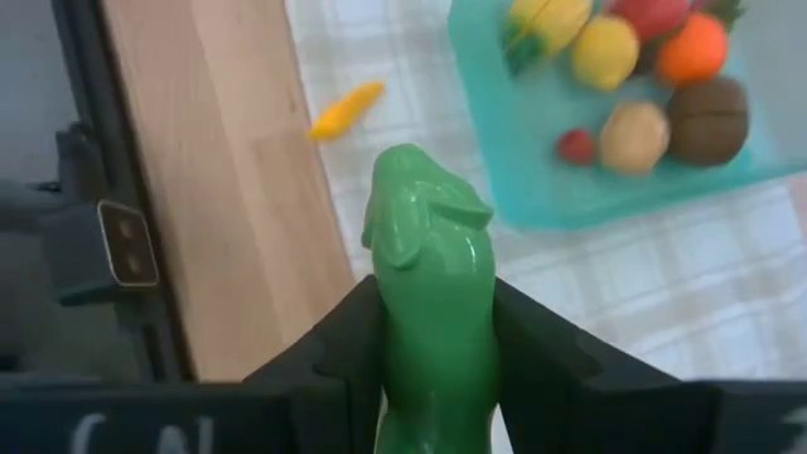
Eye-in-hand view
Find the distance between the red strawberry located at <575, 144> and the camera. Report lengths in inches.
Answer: 11.4 inches.
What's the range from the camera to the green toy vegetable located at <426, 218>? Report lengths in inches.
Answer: Maybe 3.5 inches.
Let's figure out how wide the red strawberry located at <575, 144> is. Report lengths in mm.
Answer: Close to 27 millimeters.
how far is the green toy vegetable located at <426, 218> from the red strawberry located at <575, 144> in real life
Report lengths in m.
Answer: Close to 0.240 meters.
